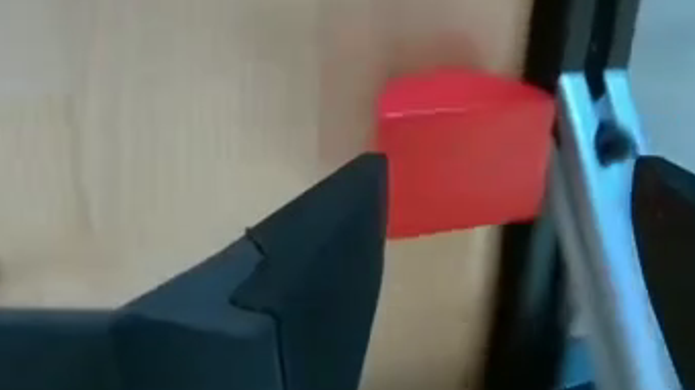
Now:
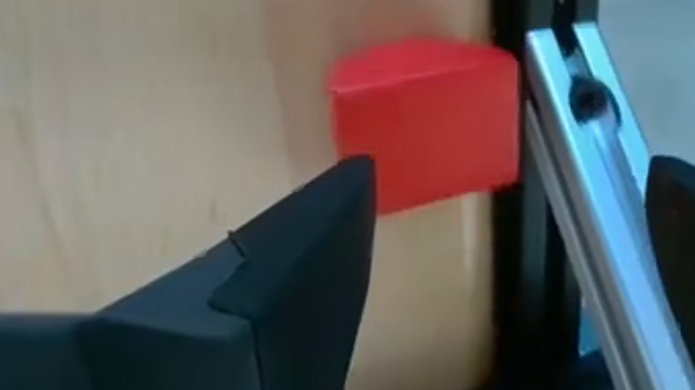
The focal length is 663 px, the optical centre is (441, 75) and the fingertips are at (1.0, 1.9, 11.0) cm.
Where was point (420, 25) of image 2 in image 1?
[461, 59]
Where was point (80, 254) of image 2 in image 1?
[110, 244]
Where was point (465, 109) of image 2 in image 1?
[495, 143]
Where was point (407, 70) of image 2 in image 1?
[447, 101]
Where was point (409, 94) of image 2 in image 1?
[445, 123]
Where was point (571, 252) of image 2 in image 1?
[574, 281]
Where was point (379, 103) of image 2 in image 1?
[416, 129]
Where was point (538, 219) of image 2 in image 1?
[544, 256]
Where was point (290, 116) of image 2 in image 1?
[326, 132]
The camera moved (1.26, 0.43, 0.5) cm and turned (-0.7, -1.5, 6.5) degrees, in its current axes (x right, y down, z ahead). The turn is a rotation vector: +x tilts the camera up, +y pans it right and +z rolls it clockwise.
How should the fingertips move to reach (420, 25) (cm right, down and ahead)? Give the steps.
Match in image 1: (461, 59)
Lens distortion: small
With the camera's turn undone = (461, 59) rotated by (0.7, 1.5, -6.5) degrees = (476, 48)
Parallax in x = 476 - 420 = 56 px
Pixels from centre = 476 - 441 = 35 px
Depth = (focal length × move right - pixels from centre × move ahead) / parallax = (663 × 1.26 - 35 × 0.5) / 56 = (835.38 - 17.5) / 56 = 817.88 / 56 = 14.6 cm
Right of the camera = (x - centre x) × depth / focal length = (420 - 441) × 14.6 / 663 = -0.5 cm
Down from the camera = (y - centre y) × depth / focal length = (25 - 75) × 14.6 / 663 = -1.1 cm
From the fingertips = (right, down, depth) - fingertips = (-0.5, -1.1, 14.6) - (1.0, 1.9, 11.0) = (-1.5, -3.0, 3.6) cm
Between the fingers? no
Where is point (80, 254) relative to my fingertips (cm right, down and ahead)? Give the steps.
Match in image 1: (110, 244)
Lens distortion: small
With the camera's turn undone = (110, 244) rotated by (0.7, 1.5, -6.5) degrees = (153, 268)
Parallax in x = 153 - 80 = 73 px
Pixels from centre = 153 - 441 = -288 px
Depth = (focal length × move right - pixels from centre × move ahead) / parallax = (663 × 1.26 - (-288) × 0.5) / 73 = (835.38 - (-144)) / 73 = 979.38 / 73 = 13.4 cm
Right of the camera = (x - centre x) × depth / focal length = (80 - 441) × 13.4 / 663 = -7.3 cm
Down from the camera = (y - centre y) × depth / focal length = (254 - 75) × 13.4 / 663 = 3.6 cm
From the fingertips = (right, down, depth) - fingertips = (-7.3, 3.6, 13.4) - (1.0, 1.9, 11.0) = (-8.3, 1.7, 2.4) cm
Between the fingers? no
